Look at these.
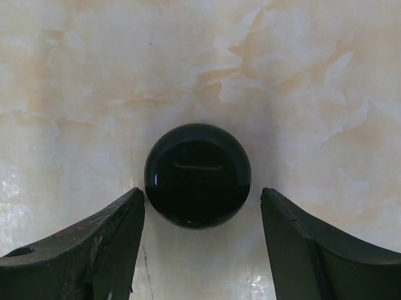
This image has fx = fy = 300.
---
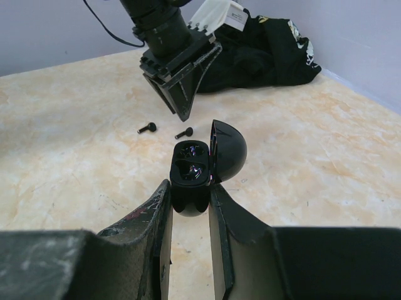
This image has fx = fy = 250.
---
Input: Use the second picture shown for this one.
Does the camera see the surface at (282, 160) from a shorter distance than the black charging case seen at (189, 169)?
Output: no
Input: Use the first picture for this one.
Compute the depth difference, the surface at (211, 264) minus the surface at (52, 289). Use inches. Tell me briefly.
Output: Estimated 3.6 in.
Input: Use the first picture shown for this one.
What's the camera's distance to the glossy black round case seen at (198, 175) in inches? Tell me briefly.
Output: Roughly 5.2 in from the viewpoint.
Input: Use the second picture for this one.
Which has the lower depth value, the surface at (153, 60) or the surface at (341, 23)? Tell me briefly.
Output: The surface at (153, 60) is closest.
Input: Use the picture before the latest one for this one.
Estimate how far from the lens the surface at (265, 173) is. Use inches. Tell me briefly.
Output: Looks like 6.0 in.
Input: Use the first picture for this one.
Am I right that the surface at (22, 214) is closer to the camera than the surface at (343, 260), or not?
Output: no
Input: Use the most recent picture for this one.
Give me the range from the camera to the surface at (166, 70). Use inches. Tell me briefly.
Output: Around 12.0 in.
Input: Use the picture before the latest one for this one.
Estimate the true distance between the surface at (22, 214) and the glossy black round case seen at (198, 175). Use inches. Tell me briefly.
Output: approx 3.7 in
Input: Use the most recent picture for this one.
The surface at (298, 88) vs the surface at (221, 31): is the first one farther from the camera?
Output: no
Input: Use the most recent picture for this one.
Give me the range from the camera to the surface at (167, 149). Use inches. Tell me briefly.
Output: It's about 15.6 in away.
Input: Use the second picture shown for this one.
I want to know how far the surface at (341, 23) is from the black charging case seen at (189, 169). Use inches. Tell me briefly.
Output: I'd say 24.1 in.
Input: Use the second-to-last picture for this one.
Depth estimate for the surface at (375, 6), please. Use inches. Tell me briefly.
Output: Roughly 5.8 in.
